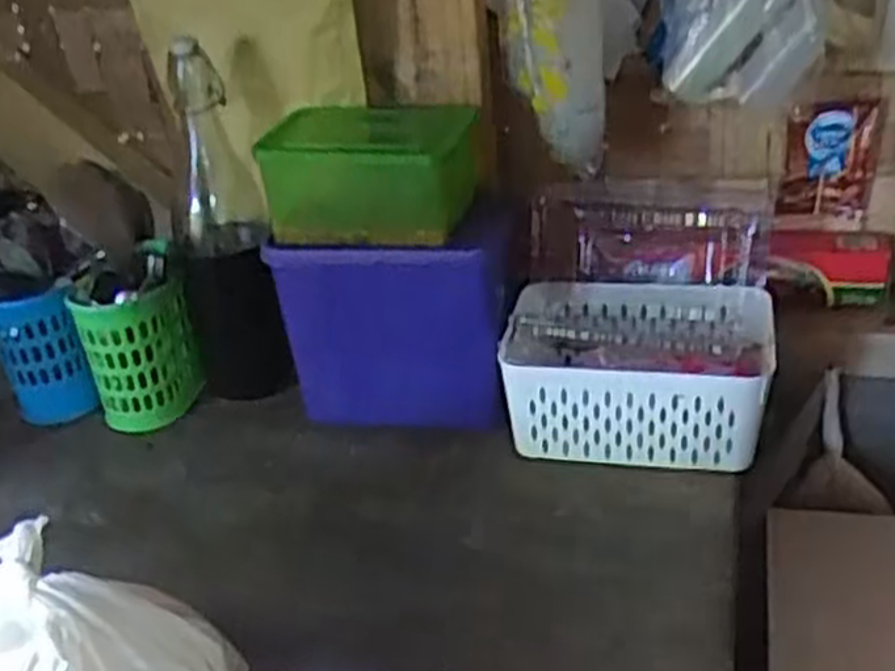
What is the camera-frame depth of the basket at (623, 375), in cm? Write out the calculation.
Edge pixels: (497, 365), (777, 365)
Real span parallel to the image plane: about 22.7 cm
Span in pixels = 777 - 497 = 280 px
Focal length: about 1030 px
Distance = focal length * real span / span in pixels = 1030 * 22.7 / 280 = 83.5 cm
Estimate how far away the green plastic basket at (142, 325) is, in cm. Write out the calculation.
Edge pixels: (91, 273), (146, 433)
Real span parallel to the image plane: about 15.5 cm
Span in pixels = sqrt((146 - 91)^2 + (433 - 273)^2) = 169 px
Distance = focal length * real span / span in pixels = 1030 * 15.5 / 169 = 94.5 cm
